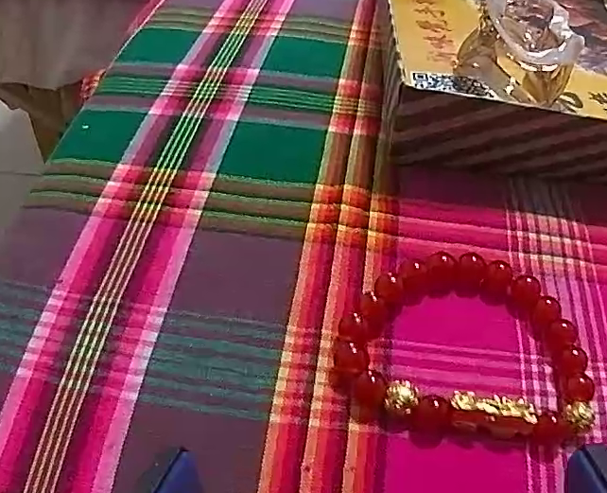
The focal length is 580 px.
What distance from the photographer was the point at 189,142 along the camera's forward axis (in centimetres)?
22.7

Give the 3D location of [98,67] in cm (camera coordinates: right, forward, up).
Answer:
(-20.8, 54.0, 18.0)

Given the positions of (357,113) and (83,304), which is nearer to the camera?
(83,304)

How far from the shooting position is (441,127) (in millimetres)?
203

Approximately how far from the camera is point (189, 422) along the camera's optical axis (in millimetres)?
148

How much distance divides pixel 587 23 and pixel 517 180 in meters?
0.188

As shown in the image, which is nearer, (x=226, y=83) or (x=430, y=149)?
(x=430, y=149)

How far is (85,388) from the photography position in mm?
153

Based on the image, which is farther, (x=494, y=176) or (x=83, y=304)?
(x=494, y=176)

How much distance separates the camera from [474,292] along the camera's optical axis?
0.588 feet

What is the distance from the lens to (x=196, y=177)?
0.213 metres

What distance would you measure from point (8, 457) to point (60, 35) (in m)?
0.503

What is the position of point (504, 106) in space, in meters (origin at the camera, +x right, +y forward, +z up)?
(0.069, 0.192, 0.050)

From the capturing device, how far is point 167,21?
30.3 centimetres

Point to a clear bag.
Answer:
(517, 32)

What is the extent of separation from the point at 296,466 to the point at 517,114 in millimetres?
141

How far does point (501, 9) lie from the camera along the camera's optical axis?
0.233 meters

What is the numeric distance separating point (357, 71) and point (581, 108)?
0.110 meters
